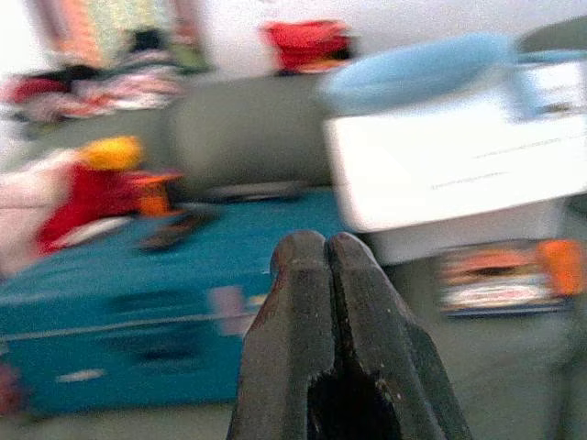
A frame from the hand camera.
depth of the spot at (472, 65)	52 cm
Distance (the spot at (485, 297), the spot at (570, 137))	27 cm
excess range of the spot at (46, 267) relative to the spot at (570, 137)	13 cm
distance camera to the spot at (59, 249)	80 cm
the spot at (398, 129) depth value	60 cm
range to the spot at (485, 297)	53 cm
